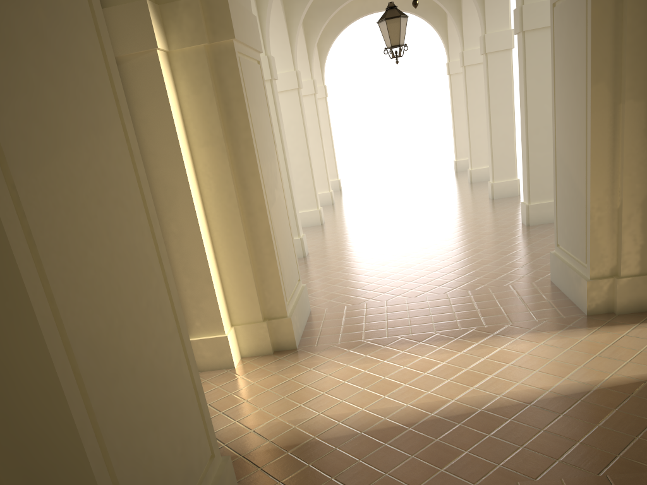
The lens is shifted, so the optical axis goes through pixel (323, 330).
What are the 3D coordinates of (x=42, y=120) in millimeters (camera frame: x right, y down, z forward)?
(-1218, -913, 2400)

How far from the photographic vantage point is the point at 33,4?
2.43m

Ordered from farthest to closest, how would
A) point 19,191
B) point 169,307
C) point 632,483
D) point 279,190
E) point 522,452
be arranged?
point 279,190 > point 522,452 > point 632,483 > point 169,307 > point 19,191

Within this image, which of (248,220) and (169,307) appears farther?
(248,220)

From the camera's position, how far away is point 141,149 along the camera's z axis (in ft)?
19.6

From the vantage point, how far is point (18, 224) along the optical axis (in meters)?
2.17

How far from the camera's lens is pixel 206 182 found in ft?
20.8

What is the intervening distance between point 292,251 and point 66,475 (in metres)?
5.60

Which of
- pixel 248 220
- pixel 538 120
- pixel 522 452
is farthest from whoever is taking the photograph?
pixel 538 120

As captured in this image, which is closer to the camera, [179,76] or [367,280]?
[179,76]

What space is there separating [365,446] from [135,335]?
2.39 metres

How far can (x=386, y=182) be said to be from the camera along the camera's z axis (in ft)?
74.3

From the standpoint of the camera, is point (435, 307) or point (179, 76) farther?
point (435, 307)

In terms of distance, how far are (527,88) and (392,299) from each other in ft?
17.7

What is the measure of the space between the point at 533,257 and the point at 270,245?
4.77 metres

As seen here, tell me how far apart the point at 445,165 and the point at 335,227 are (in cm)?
1247

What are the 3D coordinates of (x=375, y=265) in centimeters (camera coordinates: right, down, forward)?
(97, -121, 1031)

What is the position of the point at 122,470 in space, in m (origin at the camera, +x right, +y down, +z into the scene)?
(-0.98, 0.68, 2.70)

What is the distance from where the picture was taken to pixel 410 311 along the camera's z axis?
7.66 metres

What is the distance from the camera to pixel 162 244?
3481mm

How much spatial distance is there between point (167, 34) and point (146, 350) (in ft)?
13.9

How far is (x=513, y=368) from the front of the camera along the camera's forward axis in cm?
557

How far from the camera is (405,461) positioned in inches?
173
